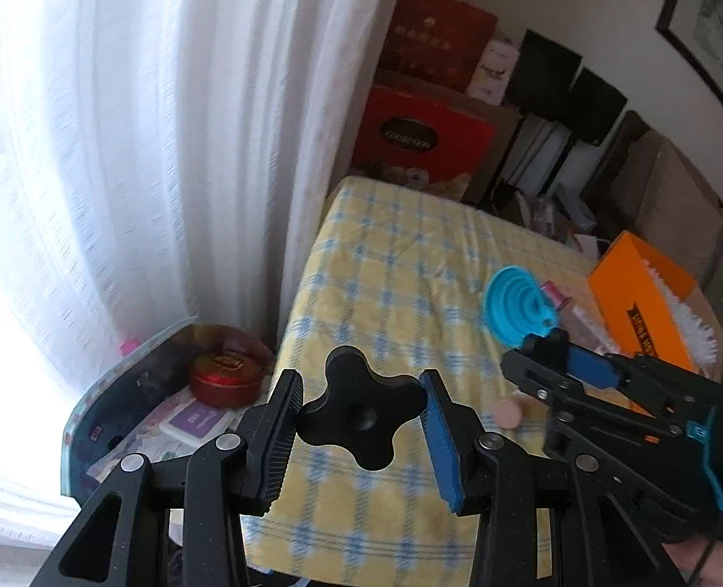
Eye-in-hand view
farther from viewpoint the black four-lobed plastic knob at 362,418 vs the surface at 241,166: The surface at 241,166.
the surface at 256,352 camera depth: 472mm.
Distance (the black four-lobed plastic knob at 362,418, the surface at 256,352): 405mm.
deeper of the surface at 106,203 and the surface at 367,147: The surface at 367,147.
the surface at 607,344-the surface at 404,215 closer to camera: The surface at 607,344.
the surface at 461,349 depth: 251mm.
